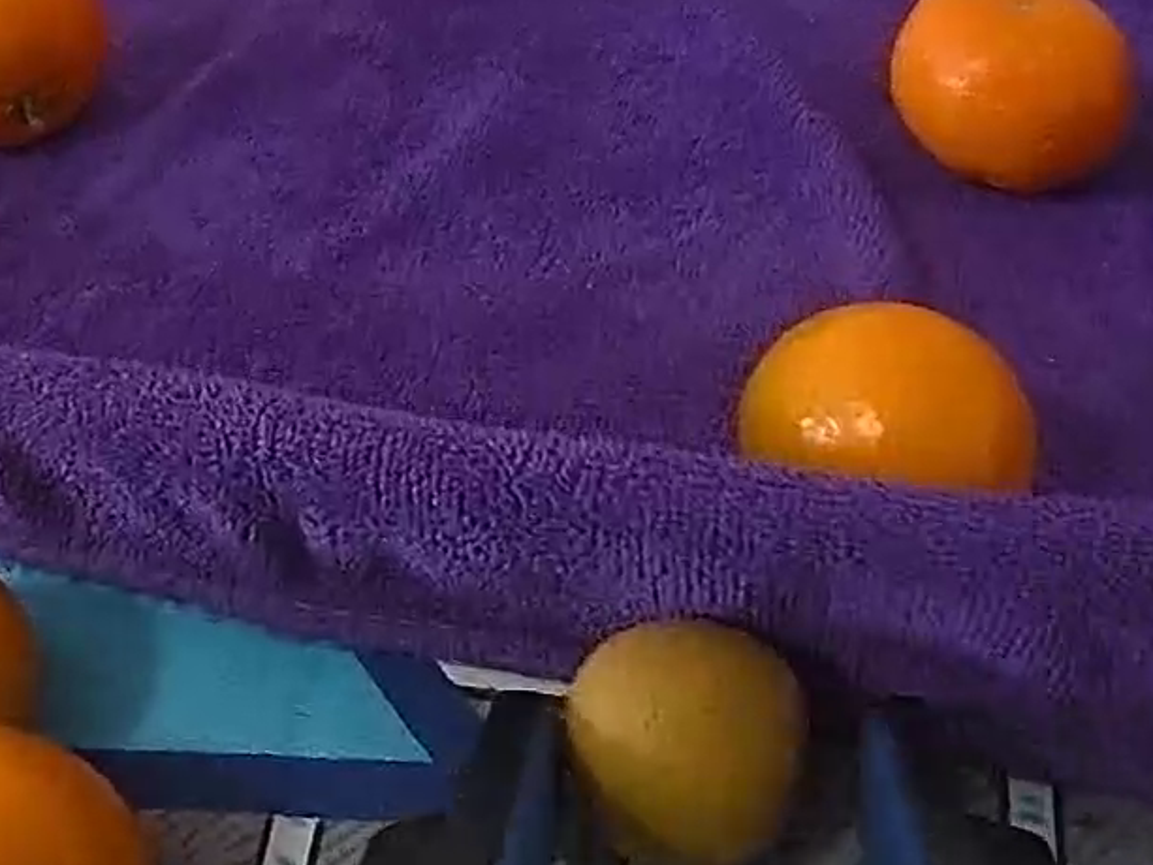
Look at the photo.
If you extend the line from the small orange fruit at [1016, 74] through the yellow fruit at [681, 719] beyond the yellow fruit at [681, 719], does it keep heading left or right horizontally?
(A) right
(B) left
(B) left
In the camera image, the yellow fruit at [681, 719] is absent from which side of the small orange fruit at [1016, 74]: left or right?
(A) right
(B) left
(A) right
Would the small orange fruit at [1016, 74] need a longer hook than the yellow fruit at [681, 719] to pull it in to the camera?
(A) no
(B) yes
(B) yes
